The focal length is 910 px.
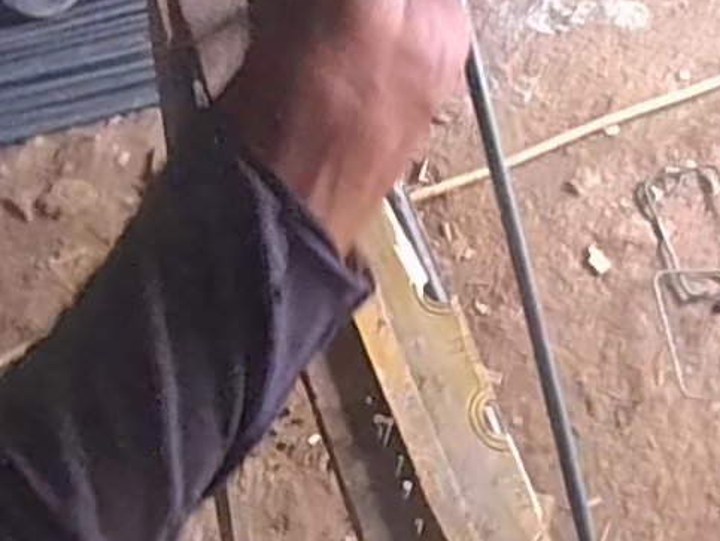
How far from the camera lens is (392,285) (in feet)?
2.657

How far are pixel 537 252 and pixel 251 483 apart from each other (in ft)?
2.282

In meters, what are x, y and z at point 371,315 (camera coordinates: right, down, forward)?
(0.011, 0.039, 0.795)

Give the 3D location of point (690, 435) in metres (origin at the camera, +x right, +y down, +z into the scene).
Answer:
(0.584, 0.292, 1.583)

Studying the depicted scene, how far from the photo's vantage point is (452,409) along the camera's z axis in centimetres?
76.3

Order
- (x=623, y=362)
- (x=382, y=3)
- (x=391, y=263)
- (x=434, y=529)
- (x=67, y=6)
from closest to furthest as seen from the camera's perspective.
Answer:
1. (x=382, y=3)
2. (x=434, y=529)
3. (x=391, y=263)
4. (x=623, y=362)
5. (x=67, y=6)

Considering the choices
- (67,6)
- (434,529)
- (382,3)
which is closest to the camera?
(382,3)

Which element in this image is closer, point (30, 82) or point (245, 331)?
point (245, 331)

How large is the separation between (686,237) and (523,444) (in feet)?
1.859

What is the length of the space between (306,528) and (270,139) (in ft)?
4.345

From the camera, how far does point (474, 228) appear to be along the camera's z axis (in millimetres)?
1786

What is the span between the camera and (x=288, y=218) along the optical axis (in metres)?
0.271

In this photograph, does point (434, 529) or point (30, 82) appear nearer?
point (434, 529)

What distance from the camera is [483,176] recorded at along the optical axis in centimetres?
182.1

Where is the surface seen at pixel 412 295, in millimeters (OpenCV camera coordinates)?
(47, 23, 808)

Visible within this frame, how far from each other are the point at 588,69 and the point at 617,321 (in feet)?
1.981

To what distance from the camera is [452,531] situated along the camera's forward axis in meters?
0.703

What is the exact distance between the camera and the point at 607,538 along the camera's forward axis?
5.027ft

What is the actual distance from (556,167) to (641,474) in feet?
2.074

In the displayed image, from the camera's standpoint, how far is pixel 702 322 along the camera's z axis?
165.9 cm

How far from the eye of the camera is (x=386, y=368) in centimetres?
76.4

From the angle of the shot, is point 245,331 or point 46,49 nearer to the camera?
point 245,331

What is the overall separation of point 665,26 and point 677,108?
0.228m
